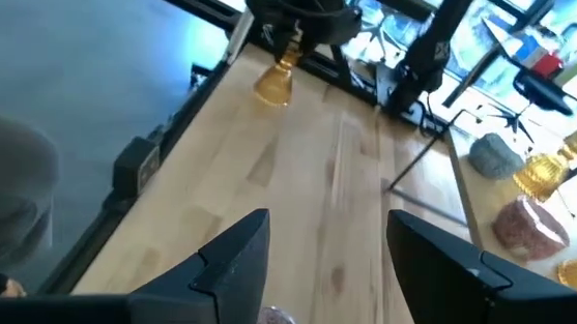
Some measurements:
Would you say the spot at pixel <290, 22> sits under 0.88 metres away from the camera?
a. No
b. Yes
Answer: b
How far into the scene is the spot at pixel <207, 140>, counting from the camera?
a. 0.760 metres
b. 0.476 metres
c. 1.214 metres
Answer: b
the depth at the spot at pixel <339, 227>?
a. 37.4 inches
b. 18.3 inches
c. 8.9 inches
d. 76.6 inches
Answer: b
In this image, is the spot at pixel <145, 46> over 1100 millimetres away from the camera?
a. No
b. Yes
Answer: b
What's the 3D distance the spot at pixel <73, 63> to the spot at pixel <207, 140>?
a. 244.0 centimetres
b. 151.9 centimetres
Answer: b
